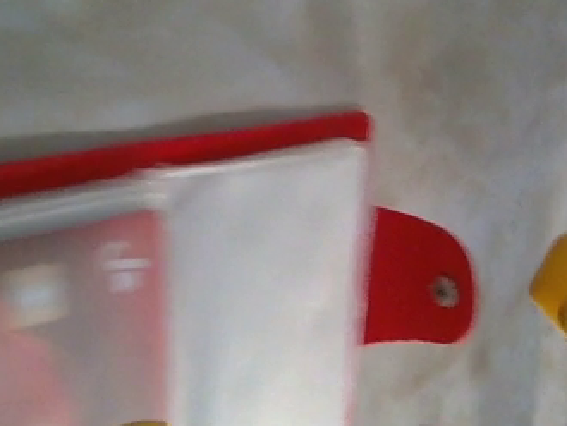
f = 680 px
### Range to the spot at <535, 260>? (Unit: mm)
346

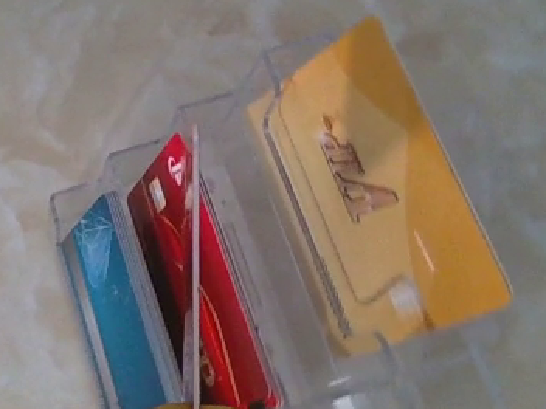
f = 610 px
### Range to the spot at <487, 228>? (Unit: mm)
288

